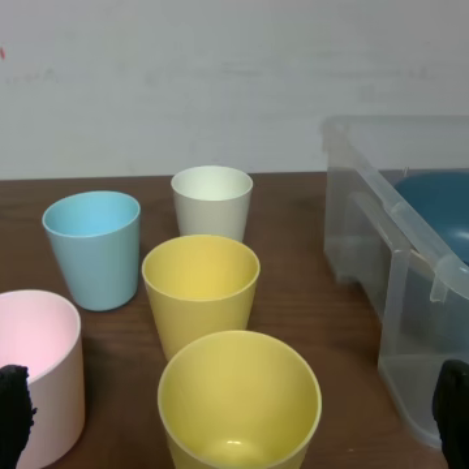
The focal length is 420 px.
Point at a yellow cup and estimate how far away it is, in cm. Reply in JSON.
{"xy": [199, 269], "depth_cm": 31.8}
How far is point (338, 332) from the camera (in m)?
0.345
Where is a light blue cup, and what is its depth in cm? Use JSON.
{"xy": [93, 220], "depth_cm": 36.5}
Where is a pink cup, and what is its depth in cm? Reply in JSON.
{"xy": [17, 327], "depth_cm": 25.9}
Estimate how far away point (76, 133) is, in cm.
55.8
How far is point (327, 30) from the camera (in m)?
0.519
